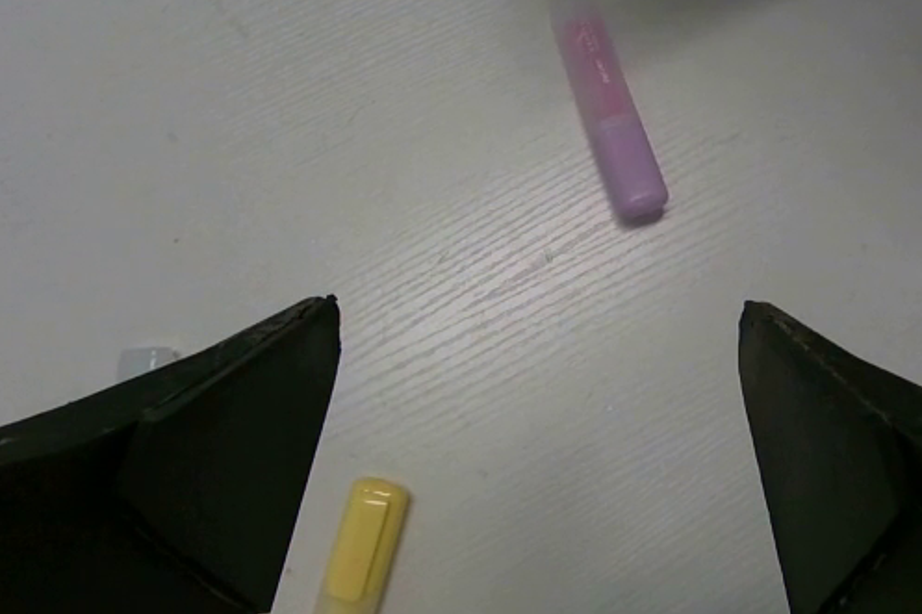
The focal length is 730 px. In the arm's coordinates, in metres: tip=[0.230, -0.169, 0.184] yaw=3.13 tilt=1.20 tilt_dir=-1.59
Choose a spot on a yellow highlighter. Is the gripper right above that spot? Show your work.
Yellow highlighter: pixel (371, 525)
Going straight down, the gripper lands at: (544, 399)
Error right in the image ~ -0.067 m
Error up in the image ~ -0.052 m
Image right, in the arm's axes = (cos(yaw), sin(yaw)) = (cos(3.13), sin(3.13)) = (-1.000, 0.012)
Image up, in the arm's axes = (-sin(yaw), cos(yaw)) = (-0.012, -1.000)
Move = error right * image right + error up * image up = -0.067 * (-1.000, 0.012) + (-0.052) * (-0.012, -1.000) = (0.068, 0.051) m
New position = tip + move = (0.230, -0.169) + (0.068, 0.051) = (0.298, -0.118) m
Distance to move = sqrt(0.068**2 + 0.051**2) = 0.085 m
Lined up (within 0.02 m)? 0.085 >= 0.02, so no
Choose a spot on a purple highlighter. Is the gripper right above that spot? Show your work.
Purple highlighter: pixel (631, 173)
Going straight down, the gripper lands at: (544, 399)
Error right in the image ~ 0.037 m
Error up in the image ~ 0.096 m
Image right, in the arm's axes = (cos(yaw), sin(yaw)) = (cos(3.13), sin(3.13)) = (-1.000, 0.012)
Image up, in the arm's axes = (-sin(yaw), cos(yaw)) = (-0.012, -1.000)
Move = error right * image right + error up * image up = 0.037 * (-1.000, 0.012) + 0.096 * (-0.012, -1.000) = (-0.038, -0.096) m
New position = tip + move = (0.230, -0.169) + (-0.038, -0.096) = (0.192, -0.265) m
Distance to move = sqrt((-0.038)**2 + (-0.096)**2) = 0.103 m
Lined up (within 0.02 m)? 0.103 >= 0.02, so no
